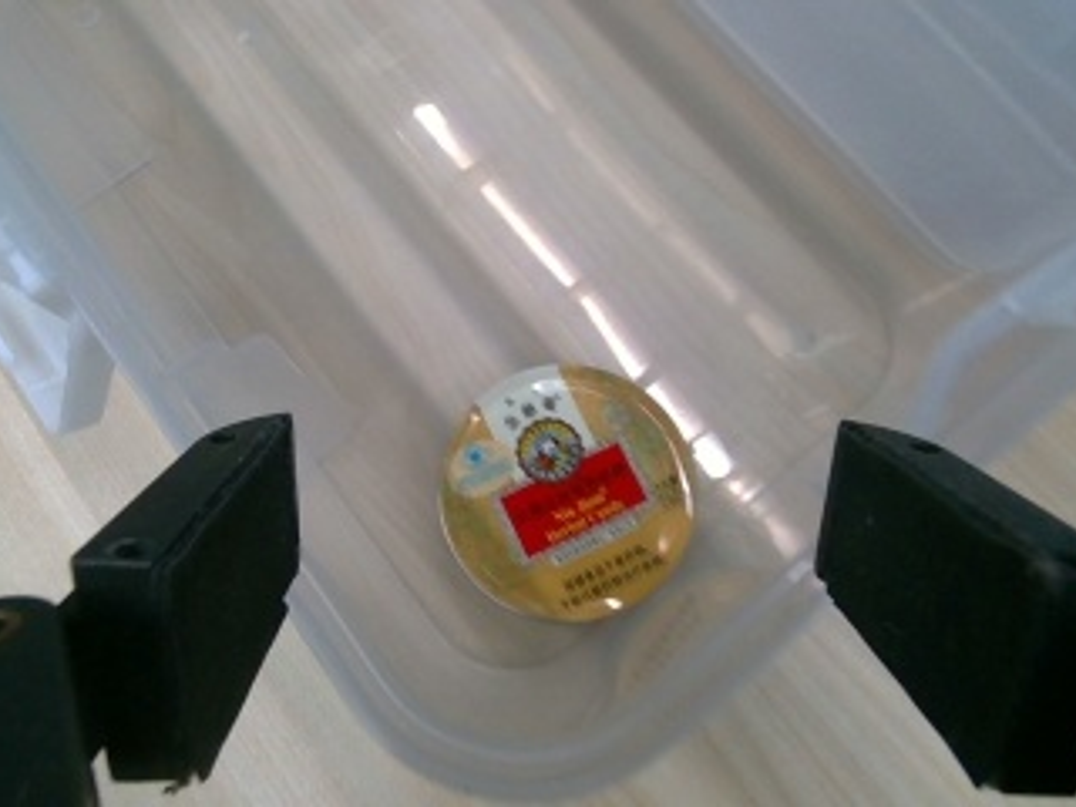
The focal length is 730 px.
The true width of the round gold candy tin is 67 mm.
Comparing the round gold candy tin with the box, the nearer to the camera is the round gold candy tin.
